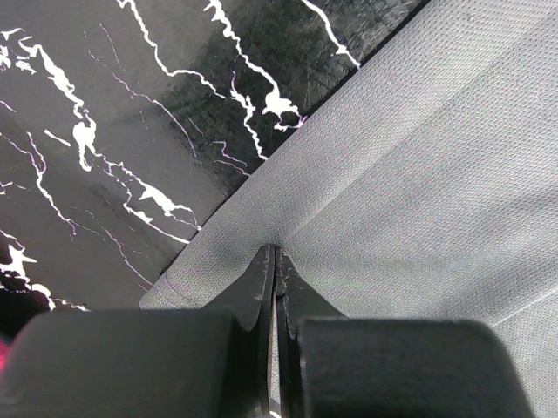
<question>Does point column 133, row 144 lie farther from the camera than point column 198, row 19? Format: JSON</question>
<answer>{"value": true}</answer>
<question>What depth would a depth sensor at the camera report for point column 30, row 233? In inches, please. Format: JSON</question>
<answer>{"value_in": 6.4}</answer>
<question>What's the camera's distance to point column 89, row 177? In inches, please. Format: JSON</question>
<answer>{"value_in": 5.8}</answer>
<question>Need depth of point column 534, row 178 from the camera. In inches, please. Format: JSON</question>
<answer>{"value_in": 5.0}</answer>
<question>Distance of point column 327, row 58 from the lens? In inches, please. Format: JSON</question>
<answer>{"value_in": 4.7}</answer>
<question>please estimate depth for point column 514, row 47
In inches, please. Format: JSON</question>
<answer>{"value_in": 4.4}</answer>
